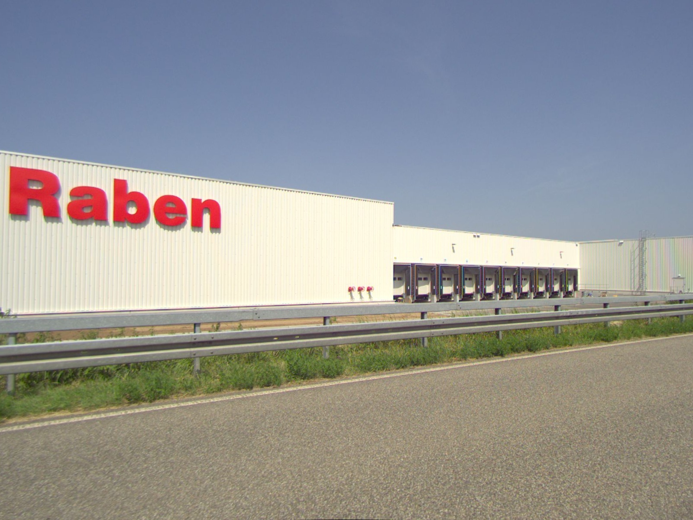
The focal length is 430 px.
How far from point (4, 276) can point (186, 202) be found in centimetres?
913

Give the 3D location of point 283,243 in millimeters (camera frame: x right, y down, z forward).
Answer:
(-4171, -1033, 28204)

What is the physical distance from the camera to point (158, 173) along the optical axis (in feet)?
78.8

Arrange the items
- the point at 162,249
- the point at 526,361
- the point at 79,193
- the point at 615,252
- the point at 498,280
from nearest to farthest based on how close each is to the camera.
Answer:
the point at 526,361 → the point at 79,193 → the point at 162,249 → the point at 498,280 → the point at 615,252

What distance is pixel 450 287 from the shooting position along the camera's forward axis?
53015 millimetres

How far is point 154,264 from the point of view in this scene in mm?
23795

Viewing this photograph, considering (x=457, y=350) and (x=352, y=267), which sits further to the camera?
(x=352, y=267)

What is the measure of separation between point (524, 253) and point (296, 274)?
44.4 m

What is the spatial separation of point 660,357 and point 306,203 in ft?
79.2

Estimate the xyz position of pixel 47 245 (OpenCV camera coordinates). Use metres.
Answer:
(-14.70, -0.70, 21.08)

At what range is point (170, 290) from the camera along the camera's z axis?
2422 cm

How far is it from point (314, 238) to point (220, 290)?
288 inches

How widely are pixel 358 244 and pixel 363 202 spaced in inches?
120

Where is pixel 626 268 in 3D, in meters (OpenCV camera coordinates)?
(42.16, 1.27, 63.75)

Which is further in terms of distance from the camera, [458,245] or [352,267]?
[458,245]

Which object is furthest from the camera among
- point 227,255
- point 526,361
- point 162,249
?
point 227,255

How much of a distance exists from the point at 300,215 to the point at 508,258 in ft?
133

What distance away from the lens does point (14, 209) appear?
20.3m

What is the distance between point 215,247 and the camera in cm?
2573

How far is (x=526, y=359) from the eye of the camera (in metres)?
6.93

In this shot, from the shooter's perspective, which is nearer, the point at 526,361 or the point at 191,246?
the point at 526,361

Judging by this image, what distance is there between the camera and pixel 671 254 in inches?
2334

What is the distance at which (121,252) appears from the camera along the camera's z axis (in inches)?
902
